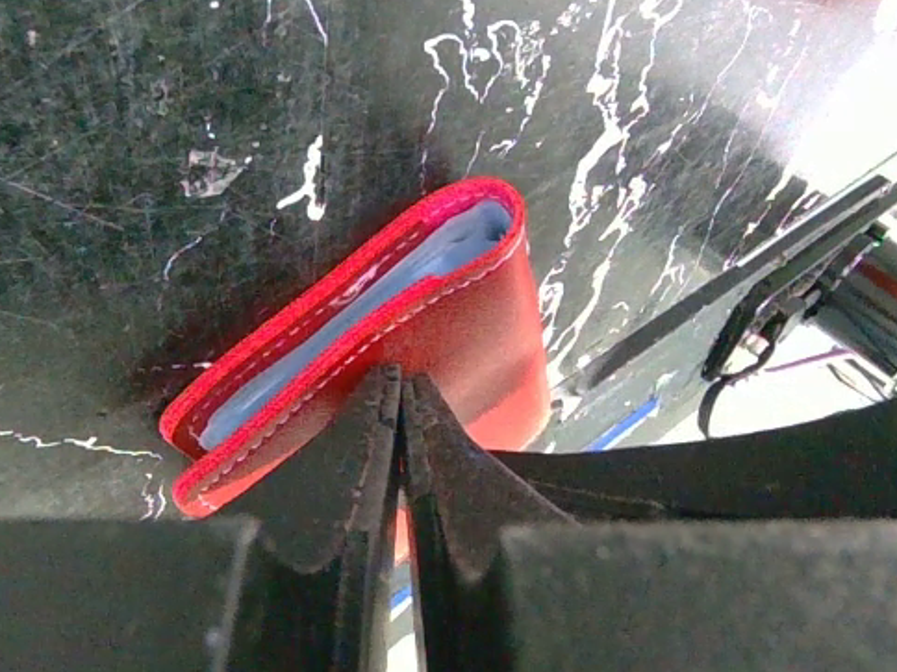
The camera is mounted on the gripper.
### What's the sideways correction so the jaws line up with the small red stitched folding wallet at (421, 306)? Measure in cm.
right 0.4

